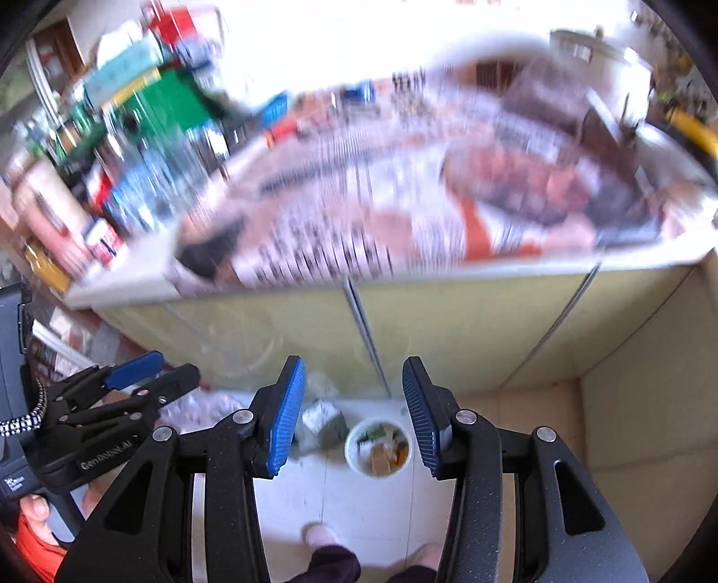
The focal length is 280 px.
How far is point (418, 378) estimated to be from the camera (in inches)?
3.70

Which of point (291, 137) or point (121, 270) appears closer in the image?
point (121, 270)

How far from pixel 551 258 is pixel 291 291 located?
297 mm

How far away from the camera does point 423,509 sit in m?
0.639

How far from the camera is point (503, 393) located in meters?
0.777

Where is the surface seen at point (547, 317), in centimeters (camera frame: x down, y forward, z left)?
(3.4, 36.0, -31.3)

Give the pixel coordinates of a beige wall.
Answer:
[650, 403]

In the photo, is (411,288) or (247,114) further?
(247,114)

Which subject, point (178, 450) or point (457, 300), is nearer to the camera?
point (178, 450)

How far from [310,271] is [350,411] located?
0.750 m

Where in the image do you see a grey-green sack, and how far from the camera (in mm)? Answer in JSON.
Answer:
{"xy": [321, 424], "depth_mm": 819}

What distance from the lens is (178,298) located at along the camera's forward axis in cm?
34.5

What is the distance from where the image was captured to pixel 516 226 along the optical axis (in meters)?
0.215

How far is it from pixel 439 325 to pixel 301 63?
66.6cm

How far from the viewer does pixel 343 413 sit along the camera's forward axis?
878mm

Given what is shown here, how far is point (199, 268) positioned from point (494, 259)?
1.019ft

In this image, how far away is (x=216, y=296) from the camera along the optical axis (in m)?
0.348

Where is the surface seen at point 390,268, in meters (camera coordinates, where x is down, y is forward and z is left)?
(-0.025, 0.247, -0.035)

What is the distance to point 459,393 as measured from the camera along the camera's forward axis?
2.567ft
